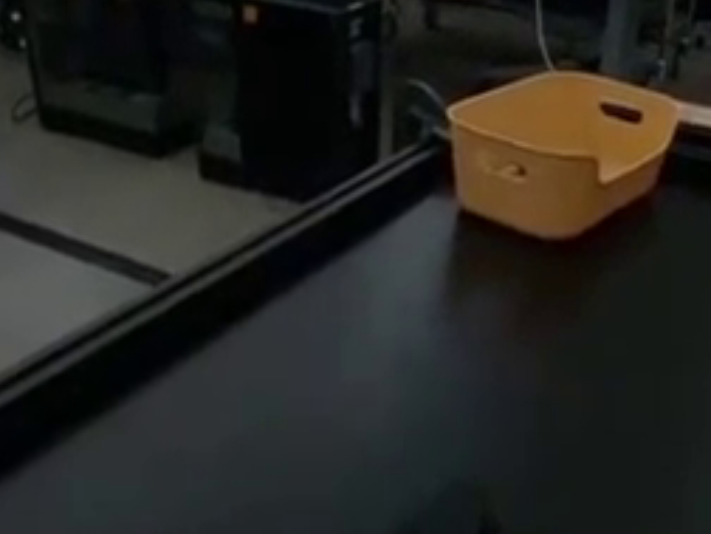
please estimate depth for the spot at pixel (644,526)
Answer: Close to 326 millimetres.
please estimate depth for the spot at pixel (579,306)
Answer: Close to 472 millimetres.
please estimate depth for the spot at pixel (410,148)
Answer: Close to 617 millimetres.
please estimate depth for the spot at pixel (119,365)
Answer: Close to 414 millimetres.
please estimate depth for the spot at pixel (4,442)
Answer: Close to 373 millimetres.
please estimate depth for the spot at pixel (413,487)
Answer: Close to 351 millimetres.
